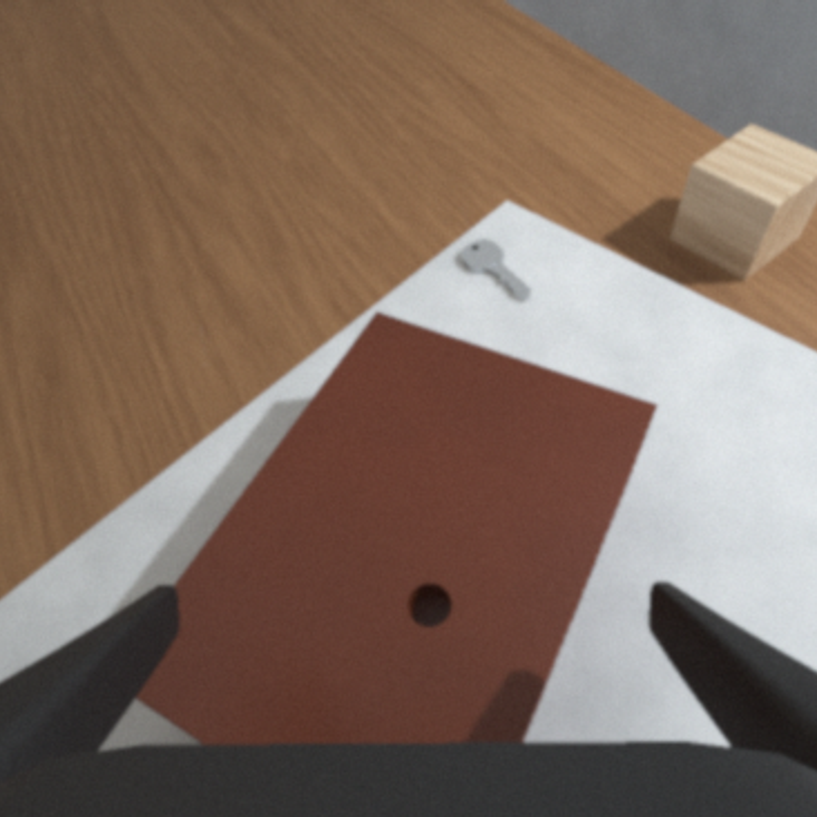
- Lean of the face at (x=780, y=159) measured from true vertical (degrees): 90 deg
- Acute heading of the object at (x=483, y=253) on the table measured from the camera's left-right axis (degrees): 58 deg
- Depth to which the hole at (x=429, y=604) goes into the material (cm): 1.1 cm
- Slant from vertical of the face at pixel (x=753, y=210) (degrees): 1 deg
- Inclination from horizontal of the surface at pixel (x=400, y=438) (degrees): 0 deg
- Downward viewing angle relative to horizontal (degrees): 54 deg
